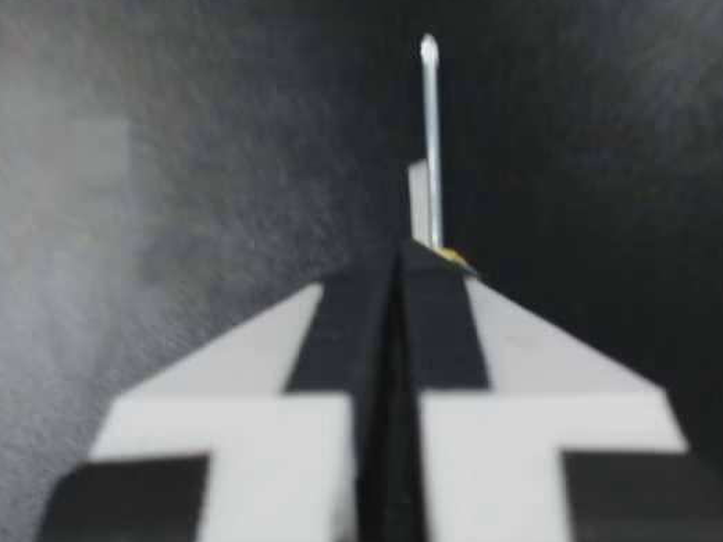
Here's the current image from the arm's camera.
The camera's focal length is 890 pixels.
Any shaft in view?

yes

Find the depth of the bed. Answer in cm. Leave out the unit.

not in frame

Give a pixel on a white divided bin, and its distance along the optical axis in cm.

can't see any white divided bin

